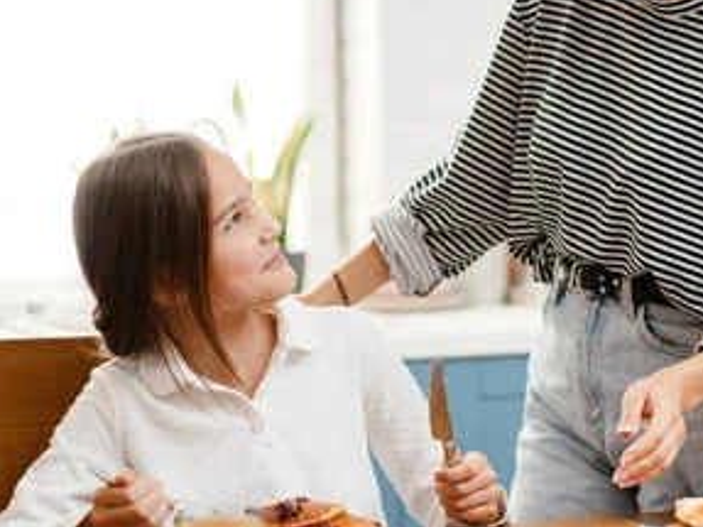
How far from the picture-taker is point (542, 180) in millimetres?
2166

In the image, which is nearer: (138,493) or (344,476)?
(138,493)

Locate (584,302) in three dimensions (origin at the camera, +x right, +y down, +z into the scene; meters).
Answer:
(0.26, 0.04, 2.11)

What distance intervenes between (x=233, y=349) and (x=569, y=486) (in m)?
0.40

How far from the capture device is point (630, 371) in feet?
6.71

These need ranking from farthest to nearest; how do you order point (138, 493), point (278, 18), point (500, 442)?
point (278, 18)
point (500, 442)
point (138, 493)

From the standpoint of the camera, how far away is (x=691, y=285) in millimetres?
2008

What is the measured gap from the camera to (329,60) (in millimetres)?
3874

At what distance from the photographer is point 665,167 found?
203 centimetres

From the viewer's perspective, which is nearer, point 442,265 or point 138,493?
point 138,493

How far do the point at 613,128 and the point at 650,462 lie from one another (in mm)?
471

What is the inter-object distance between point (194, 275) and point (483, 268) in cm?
169

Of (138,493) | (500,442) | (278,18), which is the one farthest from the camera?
(278,18)

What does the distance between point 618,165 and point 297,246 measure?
184 cm

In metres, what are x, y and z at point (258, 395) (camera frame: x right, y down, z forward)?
(-0.10, 0.15, 2.13)

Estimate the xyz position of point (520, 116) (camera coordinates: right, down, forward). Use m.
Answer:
(0.20, -0.17, 2.24)

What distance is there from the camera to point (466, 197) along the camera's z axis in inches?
90.5

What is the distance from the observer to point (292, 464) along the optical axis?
6.94 feet

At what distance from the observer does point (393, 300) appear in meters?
3.58

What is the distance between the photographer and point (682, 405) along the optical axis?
1.83m

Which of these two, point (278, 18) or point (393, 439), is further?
point (278, 18)

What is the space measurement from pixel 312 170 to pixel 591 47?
5.82ft

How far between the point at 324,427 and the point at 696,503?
0.55 m
